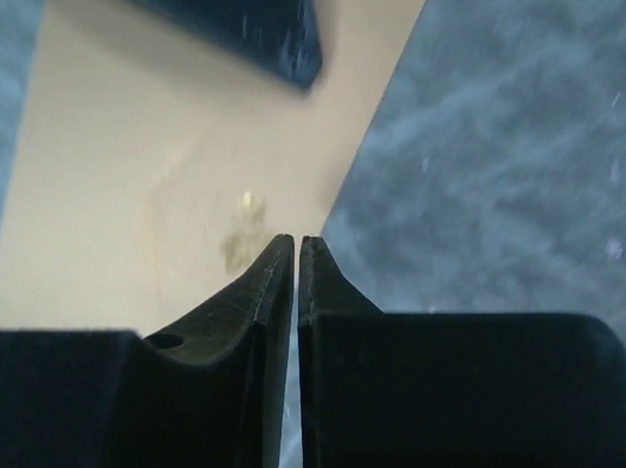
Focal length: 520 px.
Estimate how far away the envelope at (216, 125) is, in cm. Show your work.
Real size ≈ 11.1 cm
Endpoints: (29, 87), (354, 153)
Size in the image = √((354 - 29)² + (153 - 87)²) = 332 px
Distance = focal length × real size / size in the image = 520 × 11.1 / 332 = 17.4 cm
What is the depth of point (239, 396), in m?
0.06
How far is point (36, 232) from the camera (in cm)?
19.0
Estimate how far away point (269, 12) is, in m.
0.14
